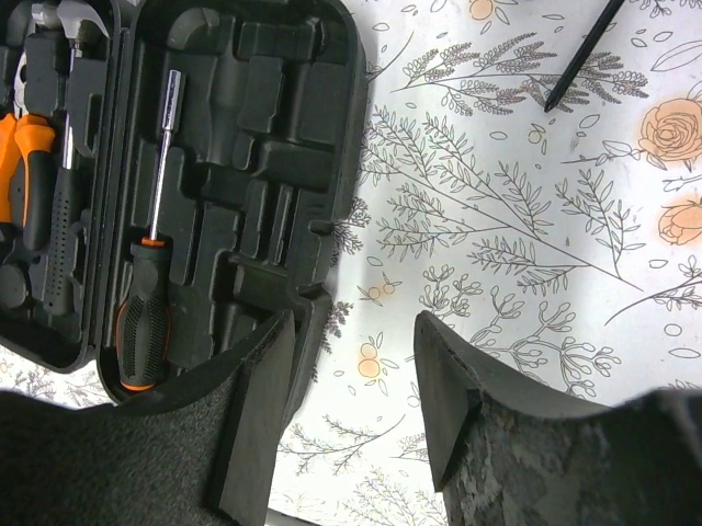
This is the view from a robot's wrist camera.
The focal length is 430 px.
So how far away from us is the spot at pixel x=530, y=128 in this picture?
7.9 inches.

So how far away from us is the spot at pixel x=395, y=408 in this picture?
9.4 inches.

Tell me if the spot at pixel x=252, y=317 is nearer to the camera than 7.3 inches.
No.

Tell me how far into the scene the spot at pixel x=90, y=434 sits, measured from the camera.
1.7 inches.

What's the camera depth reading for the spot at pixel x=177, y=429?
2.2 inches.

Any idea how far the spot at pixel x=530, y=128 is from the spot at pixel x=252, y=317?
6.8 inches.

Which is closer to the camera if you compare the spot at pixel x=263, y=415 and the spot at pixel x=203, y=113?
The spot at pixel x=263, y=415.

